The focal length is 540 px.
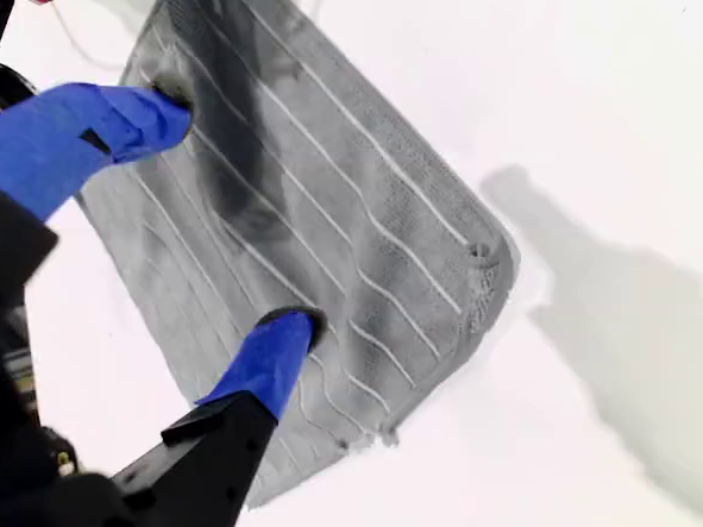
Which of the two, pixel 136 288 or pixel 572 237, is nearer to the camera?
pixel 572 237

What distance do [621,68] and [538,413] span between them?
0.475 ft

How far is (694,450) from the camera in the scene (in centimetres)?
20.1

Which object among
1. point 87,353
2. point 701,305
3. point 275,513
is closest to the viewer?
point 701,305

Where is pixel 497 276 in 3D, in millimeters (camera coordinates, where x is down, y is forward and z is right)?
(6, 233, 63)

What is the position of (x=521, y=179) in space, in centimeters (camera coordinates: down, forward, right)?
(-3.4, 21.7, 6.9)

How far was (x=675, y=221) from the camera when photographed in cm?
18.6

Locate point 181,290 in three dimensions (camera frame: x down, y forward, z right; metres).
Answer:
(0.021, 0.412, -0.131)

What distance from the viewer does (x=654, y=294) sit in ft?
0.644

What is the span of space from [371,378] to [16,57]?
19.76 inches

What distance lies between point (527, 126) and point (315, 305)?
15.7cm

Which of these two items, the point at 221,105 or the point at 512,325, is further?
the point at 221,105

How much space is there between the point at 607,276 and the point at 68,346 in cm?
62.2

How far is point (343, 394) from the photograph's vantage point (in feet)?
1.047

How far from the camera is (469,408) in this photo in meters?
0.265

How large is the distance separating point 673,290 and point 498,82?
101mm

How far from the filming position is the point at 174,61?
0.329 m

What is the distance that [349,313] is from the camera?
0.297m

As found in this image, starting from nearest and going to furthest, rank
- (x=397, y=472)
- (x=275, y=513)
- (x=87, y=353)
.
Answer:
(x=397, y=472)
(x=275, y=513)
(x=87, y=353)

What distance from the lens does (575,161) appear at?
0.202 meters

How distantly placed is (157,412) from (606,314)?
0.422 meters

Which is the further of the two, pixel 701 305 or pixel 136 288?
pixel 136 288

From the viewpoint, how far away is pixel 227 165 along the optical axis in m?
0.329
